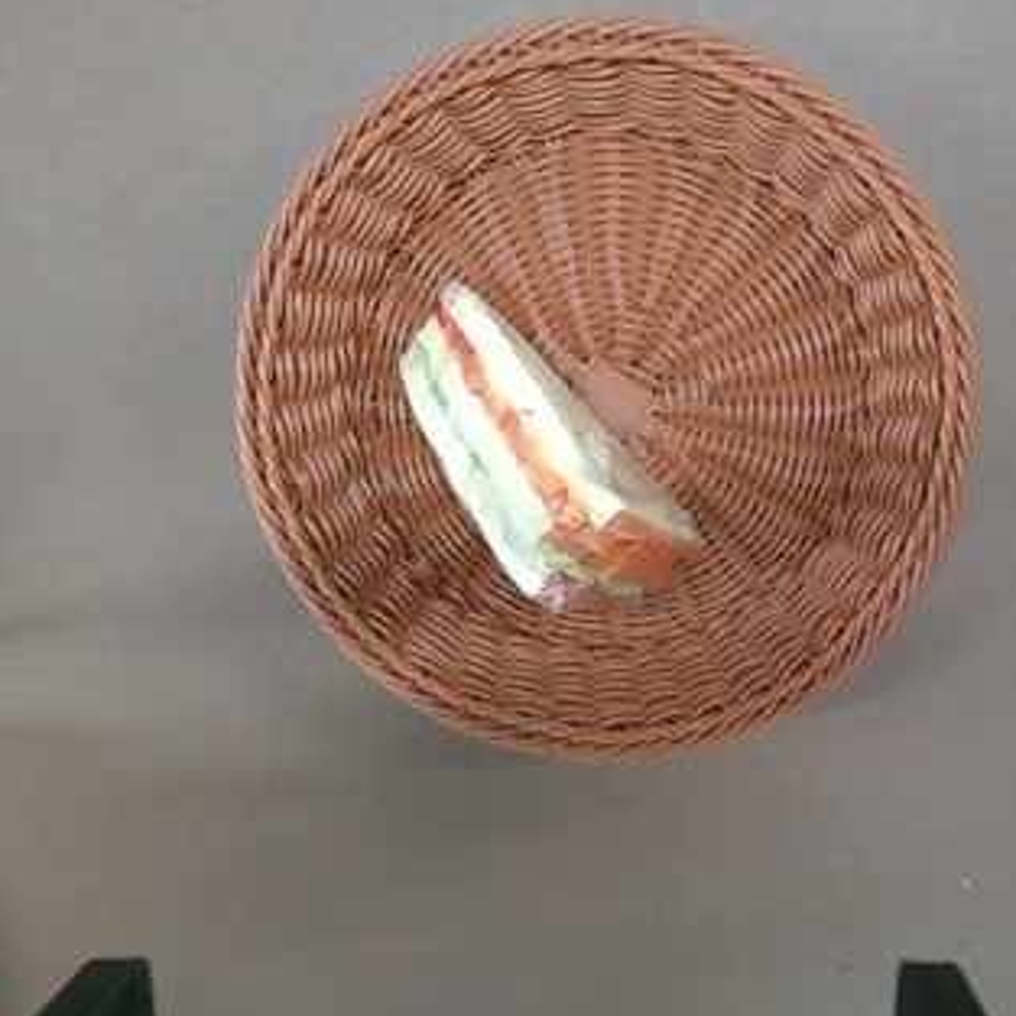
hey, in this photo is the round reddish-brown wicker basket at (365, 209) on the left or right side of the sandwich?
Left.

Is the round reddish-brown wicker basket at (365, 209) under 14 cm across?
No.

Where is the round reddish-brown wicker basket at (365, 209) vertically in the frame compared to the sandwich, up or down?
Up.

